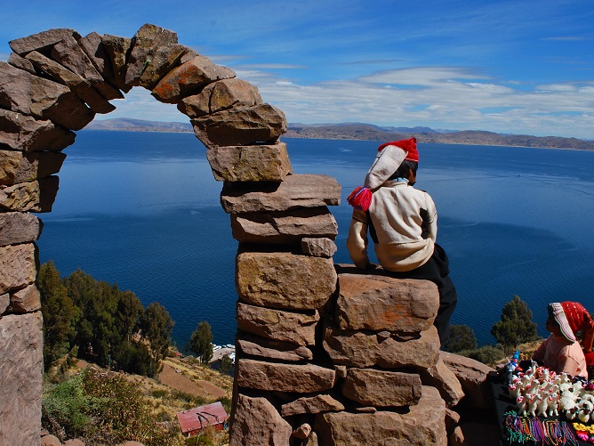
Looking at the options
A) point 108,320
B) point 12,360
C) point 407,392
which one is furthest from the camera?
point 108,320

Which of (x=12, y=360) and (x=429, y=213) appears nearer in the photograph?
(x=429, y=213)

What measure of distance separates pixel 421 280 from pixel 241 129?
1866 millimetres

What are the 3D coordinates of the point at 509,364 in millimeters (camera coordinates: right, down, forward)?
(1787, 1189, 4816)

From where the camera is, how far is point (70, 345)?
2612cm

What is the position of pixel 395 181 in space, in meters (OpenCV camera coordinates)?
(0.78, -0.33, 4.51)

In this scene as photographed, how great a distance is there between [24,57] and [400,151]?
3.37 m

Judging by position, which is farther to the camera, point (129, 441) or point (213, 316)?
point (213, 316)

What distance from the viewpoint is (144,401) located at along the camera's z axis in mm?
18075

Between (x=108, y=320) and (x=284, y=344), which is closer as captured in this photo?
(x=284, y=344)

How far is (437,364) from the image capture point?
186 inches

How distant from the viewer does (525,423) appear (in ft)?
14.0

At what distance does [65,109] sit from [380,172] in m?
2.99

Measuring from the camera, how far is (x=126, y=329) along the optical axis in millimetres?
28738

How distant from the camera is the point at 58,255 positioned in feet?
142

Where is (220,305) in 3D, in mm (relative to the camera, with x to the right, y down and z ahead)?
(-5338, 5791, 38978)

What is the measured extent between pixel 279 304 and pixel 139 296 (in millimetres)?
36158

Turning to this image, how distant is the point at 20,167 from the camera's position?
502 centimetres

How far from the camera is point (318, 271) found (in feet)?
14.4

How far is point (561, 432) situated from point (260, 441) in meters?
2.23

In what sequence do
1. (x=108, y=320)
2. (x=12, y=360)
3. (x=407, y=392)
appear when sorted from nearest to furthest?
(x=407, y=392) < (x=12, y=360) < (x=108, y=320)

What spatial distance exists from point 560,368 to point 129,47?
14.7 feet

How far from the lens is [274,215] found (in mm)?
4465
